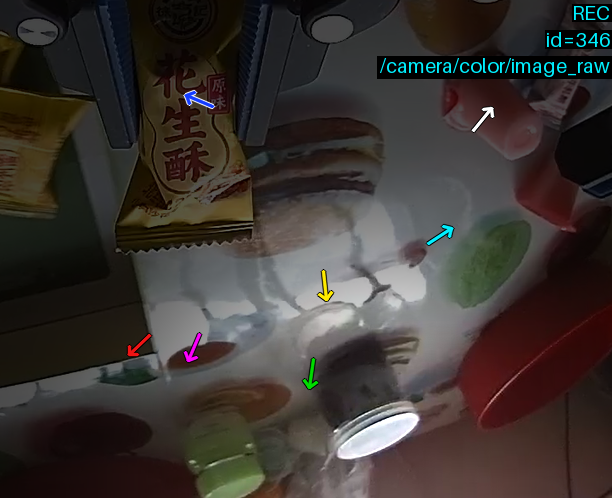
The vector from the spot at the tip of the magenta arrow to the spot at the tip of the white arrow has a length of 9.2 in.
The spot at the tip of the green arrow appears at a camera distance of 16.2 in.
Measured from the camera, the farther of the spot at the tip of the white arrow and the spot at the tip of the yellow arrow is the spot at the tip of the yellow arrow.
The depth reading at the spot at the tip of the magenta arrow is 12.7 in.
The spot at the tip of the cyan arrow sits 13.1 in from the camera.
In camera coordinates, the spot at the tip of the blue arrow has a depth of 4.1 in.
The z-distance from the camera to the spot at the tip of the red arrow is 9.3 in.
